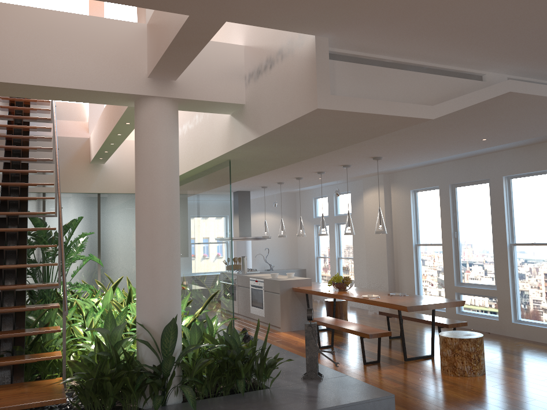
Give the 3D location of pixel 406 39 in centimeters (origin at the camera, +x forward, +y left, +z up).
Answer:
(313, -82, 102)

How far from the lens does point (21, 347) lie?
3.89 metres

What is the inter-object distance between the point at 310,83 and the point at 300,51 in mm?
268

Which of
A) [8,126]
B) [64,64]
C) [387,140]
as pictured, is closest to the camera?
[64,64]

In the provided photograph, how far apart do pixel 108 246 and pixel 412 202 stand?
535 centimetres

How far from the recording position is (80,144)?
7567 mm

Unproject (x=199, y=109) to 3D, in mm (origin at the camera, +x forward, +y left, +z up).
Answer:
(4147, 602, 775)

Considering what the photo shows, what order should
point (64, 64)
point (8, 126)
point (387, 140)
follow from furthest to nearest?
point (8, 126)
point (387, 140)
point (64, 64)

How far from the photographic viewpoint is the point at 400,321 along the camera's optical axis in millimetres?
6163

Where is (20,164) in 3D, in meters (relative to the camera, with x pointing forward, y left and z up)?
(5.83, 2.87, 0.46)

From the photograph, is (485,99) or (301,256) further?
(301,256)

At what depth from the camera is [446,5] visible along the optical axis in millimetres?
2679

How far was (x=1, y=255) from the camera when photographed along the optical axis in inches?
185

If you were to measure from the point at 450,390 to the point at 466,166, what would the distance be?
4253mm

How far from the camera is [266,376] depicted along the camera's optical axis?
390 cm

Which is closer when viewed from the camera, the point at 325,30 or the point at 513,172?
the point at 325,30

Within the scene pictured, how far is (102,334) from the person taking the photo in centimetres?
367

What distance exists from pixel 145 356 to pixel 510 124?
3828 mm

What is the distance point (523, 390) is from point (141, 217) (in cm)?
391

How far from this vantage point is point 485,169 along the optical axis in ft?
25.7

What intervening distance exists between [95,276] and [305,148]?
4627mm

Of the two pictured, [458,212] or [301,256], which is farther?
[301,256]

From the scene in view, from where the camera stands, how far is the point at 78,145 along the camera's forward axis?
7552 mm
